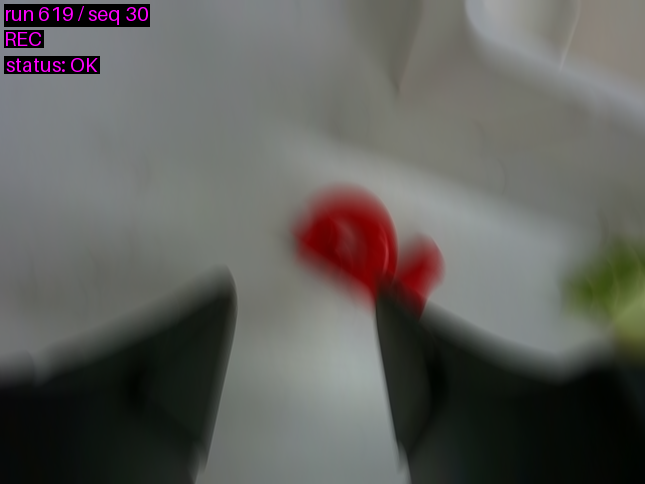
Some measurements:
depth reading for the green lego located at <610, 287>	0.206 metres
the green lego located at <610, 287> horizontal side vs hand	Right
